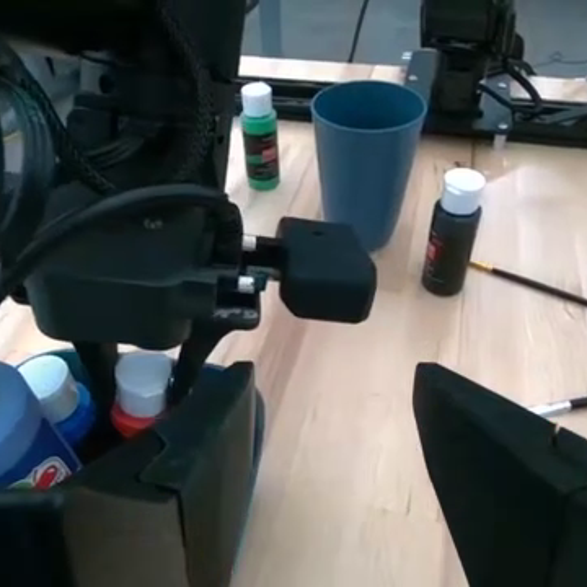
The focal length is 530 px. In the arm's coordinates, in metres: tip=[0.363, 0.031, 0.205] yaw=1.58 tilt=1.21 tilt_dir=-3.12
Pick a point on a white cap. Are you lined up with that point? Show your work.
White cap: pixel (145, 367)
Where the gripper would land if it went straight down: below the picture
Offset right in the picture ≈ -0.080 m
Offset up in the picture ≈ 0.096 m
Picture right, in the arm's axes = (cos(yaw), sin(yaw)) = (cos(1.58), sin(1.58)) = (-0.009, 1.000)
Picture up, in the arm's axes = (-sin(yaw), cos(yaw)) = (-1.000, -0.009)
Move = offset right × picture right + offset up × picture up = -0.080 × (-0.009, 1.000) + 0.096 × (-1.000, -0.009) = (-0.095, -0.081) m
New position = tip + move = (0.363, 0.031) + (-0.095, -0.081) = (0.268, -0.050) m
Length of the move = √((-0.095)² + (-0.081)²) = 0.125 m
Lined up (within 0.02 m)? 0.125 ≥ 0.02, so no
